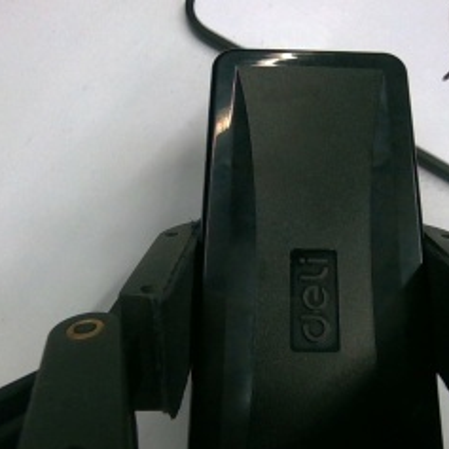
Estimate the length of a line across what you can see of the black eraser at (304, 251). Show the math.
Real size ≈ 4.2 cm
Edge pixels: (205, 251), (421, 251)
Apparent size = 421 - 205 = 216 px
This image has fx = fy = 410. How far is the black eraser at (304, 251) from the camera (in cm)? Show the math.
Depth = focal length · real size / apparent size = 410 · 4.2 / 216 = 8.0 cm
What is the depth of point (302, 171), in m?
0.083
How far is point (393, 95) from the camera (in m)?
0.089
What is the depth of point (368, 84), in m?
0.089
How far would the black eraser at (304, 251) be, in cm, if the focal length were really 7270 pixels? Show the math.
Depth = focal length · real size / apparent size = 7270 · 4.2 / 216 = 141.4 cm
